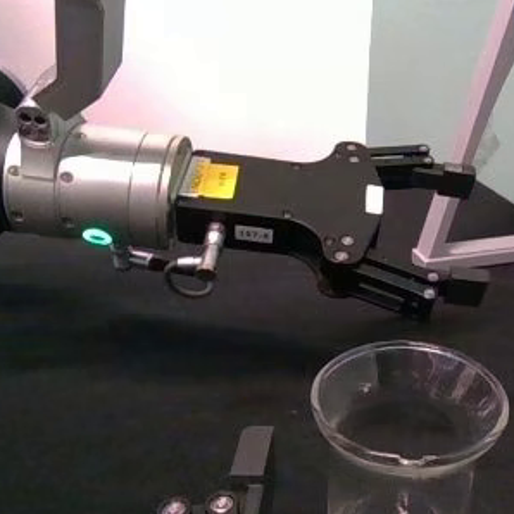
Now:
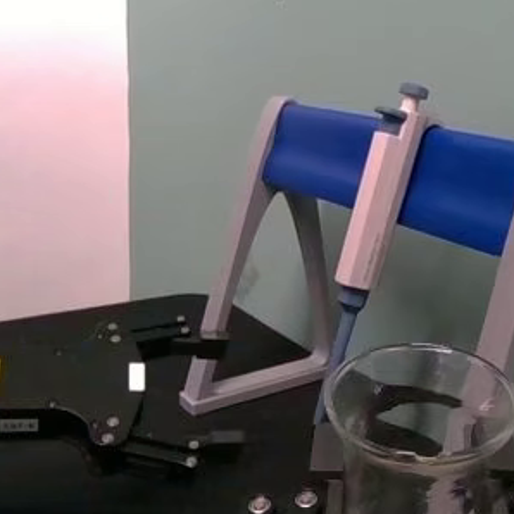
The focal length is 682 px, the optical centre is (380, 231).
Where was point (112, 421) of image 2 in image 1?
[347, 240]
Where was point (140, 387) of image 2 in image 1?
[377, 210]
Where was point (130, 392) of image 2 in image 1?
[366, 213]
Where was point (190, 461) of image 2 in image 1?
[428, 293]
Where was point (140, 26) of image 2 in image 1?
out of view
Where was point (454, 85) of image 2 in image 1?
out of view
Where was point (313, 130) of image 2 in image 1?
out of view
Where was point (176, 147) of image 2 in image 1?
[420, 6]
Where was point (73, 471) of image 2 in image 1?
[305, 307]
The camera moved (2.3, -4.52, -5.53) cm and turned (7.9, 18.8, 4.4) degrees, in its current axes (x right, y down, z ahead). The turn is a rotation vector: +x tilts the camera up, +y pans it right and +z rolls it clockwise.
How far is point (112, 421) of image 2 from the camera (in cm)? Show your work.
Same point in image 1: (347, 240)
Lens distortion: small
Corrected for the turn = (347, 240) rotated by (-7.9, -18.8, -4.4) degrees = (113, 352)
Disparity in y = 352 − 421 = -69 px
Pixels from centre = 352 − 231 = 121 px
Depth = (focal length × move down − pixels from centre × move ahead) / disparity = (682 × (-4.52) − 121 × (-5.53)) / (-69) = (-3082.64 − (-669.13)) / (-69) = -2413.51 / (-69) = 35.0 cm
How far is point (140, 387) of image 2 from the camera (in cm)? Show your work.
Same point in image 1: (377, 210)
Lens distortion: small
Corrected for the turn = (377, 210) rotated by (-7.9, -18.8, -4.4) degrees = (146, 316)
Disparity in y = 316 − 387 = -71 px
Pixels from centre = 316 − 231 = 85 px
Depth = (focal length × move down − pixels from centre × move ahead) / disparity = (682 × (-4.52) − 85 × (-5.53)) / (-71) = (-3082.64 − (-470.05)) / (-71) = -2612.59 / (-71) = 36.8 cm
